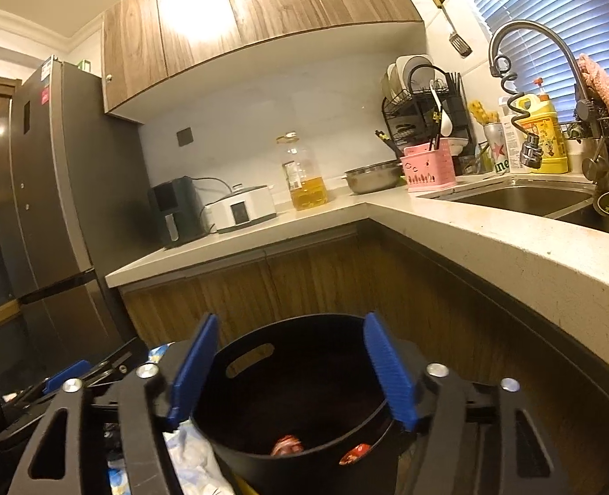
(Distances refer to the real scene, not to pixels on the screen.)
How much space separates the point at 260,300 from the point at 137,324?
52.9 centimetres

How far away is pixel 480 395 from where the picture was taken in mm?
68

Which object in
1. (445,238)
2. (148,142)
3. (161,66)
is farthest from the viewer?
(148,142)

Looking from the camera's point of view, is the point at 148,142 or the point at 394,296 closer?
the point at 394,296

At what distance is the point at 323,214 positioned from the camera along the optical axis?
786 mm

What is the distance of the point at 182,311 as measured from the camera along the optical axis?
874 millimetres

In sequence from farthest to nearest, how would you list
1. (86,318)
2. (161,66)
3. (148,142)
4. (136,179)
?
(148,142) → (136,179) → (161,66) → (86,318)

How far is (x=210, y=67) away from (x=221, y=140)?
16.24 inches

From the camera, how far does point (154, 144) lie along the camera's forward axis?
1.272 meters

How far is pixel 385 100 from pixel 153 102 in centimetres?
117.5

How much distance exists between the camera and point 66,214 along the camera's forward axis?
675 millimetres

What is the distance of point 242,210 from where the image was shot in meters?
1.032

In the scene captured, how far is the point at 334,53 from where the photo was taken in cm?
110.7

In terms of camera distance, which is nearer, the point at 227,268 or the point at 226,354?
the point at 226,354

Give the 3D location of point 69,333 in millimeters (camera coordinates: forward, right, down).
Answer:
(761, -963, 357)

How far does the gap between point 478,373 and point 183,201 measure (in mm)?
1224

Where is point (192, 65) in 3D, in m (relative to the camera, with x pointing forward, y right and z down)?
(0.872, -0.452, -0.762)

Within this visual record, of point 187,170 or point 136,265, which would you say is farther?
point 187,170

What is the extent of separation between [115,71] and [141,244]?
2.920 feet

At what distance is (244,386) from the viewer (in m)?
0.329

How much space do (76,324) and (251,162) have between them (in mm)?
1108

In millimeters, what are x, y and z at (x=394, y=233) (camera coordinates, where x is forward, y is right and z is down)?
(637, 219, -35)

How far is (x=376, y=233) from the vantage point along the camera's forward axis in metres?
0.810
